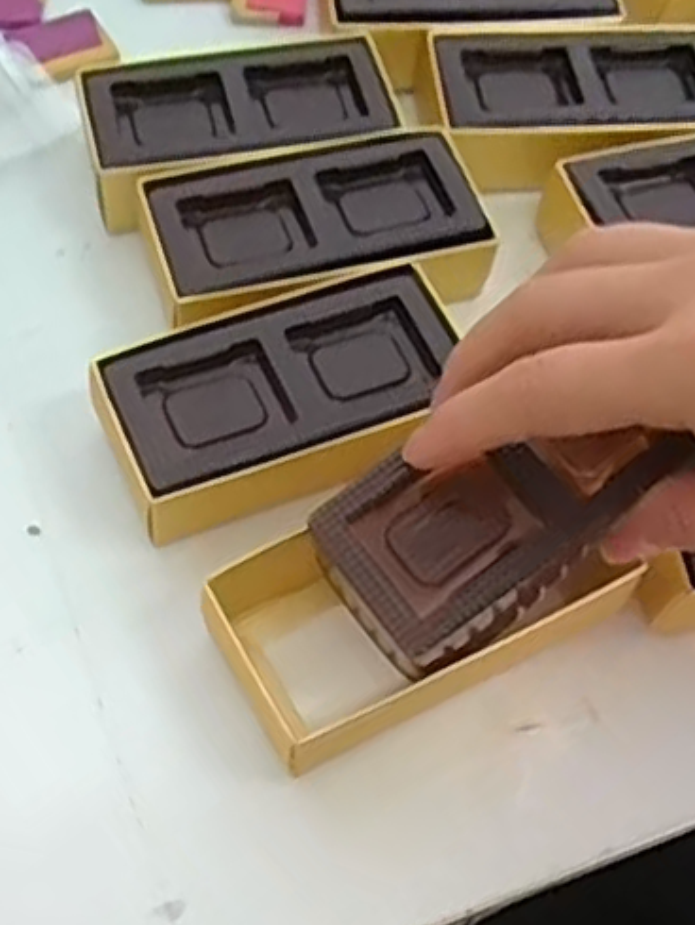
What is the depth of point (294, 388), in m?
0.325
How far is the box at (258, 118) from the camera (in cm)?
40.0
